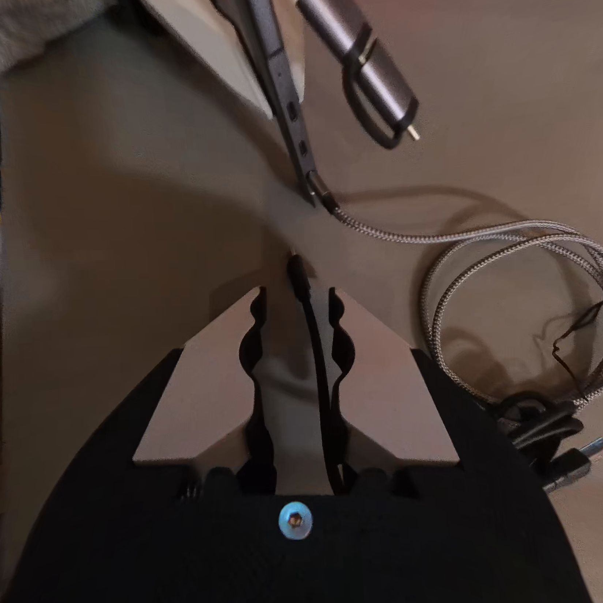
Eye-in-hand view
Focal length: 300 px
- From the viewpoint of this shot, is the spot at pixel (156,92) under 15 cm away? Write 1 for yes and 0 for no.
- 0
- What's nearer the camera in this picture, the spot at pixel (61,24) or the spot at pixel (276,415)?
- I'd say the spot at pixel (276,415).
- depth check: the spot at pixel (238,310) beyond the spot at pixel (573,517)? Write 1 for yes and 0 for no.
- 0
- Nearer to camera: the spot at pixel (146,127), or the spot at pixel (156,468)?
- Closer: the spot at pixel (156,468)
